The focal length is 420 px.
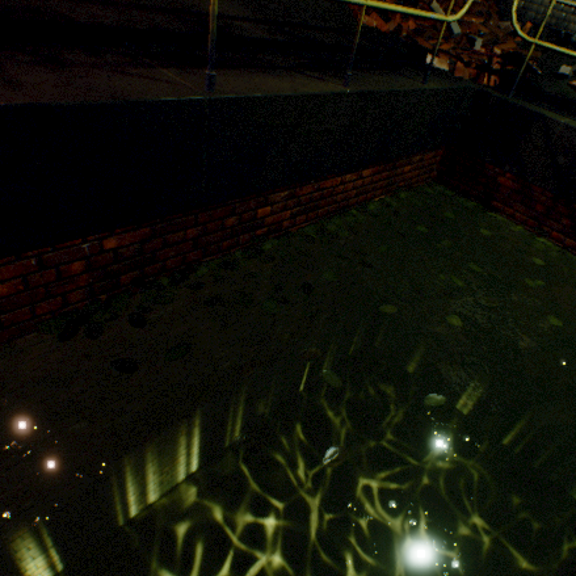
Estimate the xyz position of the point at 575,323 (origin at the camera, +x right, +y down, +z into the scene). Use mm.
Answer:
(3449, 424, 4660)

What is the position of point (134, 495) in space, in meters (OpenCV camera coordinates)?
(-1.51, 2.09, 4.42)

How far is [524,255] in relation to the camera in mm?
4833

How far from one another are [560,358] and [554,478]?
1952mm

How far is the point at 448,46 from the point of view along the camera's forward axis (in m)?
5.42

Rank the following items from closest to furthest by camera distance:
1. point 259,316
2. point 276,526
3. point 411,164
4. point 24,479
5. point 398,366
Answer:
point 24,479
point 259,316
point 411,164
point 276,526
point 398,366

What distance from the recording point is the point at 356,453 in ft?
20.2

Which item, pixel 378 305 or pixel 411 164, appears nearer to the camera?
pixel 411 164

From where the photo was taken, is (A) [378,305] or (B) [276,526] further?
(A) [378,305]

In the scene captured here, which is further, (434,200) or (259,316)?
(434,200)

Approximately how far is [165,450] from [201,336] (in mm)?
1465

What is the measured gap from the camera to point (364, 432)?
6.42 metres

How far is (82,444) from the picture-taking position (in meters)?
3.40

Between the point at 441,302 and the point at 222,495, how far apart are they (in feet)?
12.7

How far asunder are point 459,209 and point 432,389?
300 cm

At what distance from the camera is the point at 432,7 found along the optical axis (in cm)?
564

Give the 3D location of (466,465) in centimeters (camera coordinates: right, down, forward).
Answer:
(269, 265, 600)

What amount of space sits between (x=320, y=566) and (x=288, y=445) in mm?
1485

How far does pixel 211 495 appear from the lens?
16.8 ft

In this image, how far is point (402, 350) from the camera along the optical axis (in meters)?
6.78

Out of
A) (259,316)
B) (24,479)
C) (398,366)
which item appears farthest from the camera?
(398,366)

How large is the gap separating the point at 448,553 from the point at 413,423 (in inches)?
69.9

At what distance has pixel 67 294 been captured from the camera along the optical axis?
8.40 feet
